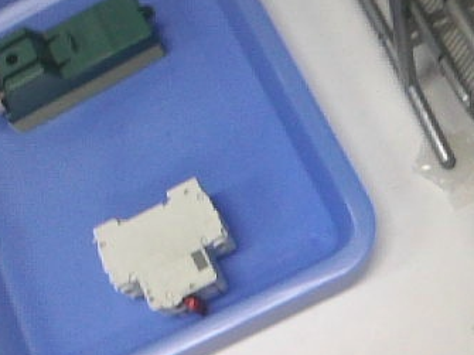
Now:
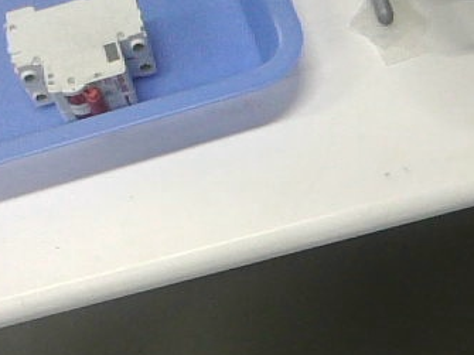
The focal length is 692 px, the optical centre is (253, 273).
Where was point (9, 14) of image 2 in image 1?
[96, 230]
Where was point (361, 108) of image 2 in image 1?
[437, 259]
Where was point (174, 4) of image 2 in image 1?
[239, 170]
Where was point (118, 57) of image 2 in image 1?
[206, 264]
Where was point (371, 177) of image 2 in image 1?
[457, 334]
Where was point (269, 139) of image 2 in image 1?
[354, 305]
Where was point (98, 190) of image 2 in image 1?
out of view
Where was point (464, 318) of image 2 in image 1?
out of view
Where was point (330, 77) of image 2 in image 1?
[402, 229]
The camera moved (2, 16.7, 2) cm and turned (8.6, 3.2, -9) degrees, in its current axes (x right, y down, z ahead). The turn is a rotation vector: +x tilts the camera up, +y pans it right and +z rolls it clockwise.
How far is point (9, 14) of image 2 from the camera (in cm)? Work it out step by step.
Match in image 1: (96, 230)
Lens distortion: small
Corrected for the turn = (96, 230) rotated by (-8.6, -3.2, 9) degrees = (56, 306)
Parallax in y = 306 - 14 = 292 px
Pixels from centre = 306 - 273 = 33 px
Depth = (focal length * move down - pixels from centre * move ahead) / parallax = (692 * 16.7 - 33 * 2) / 292 = (11556.4 - 66) / 292 = 11490.4 / 292 = 39.4 cm
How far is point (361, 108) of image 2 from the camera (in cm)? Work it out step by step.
Match in image 1: (437, 259)
Lens distortion: small
Corrected for the turn = (437, 259) rotated by (-8.6, -3.2, 9) degrees = (390, 389)
Parallax in y = 389 - 108 = 281 px
Pixels from centre = 389 - 273 = 116 px
Depth = (focal length * move down - pixels from centre * move ahead) / parallax = (692 * 16.7 - 116 * 2) / 281 = (11556.4 - 232) / 281 = 11324.4 / 281 = 40.3 cm
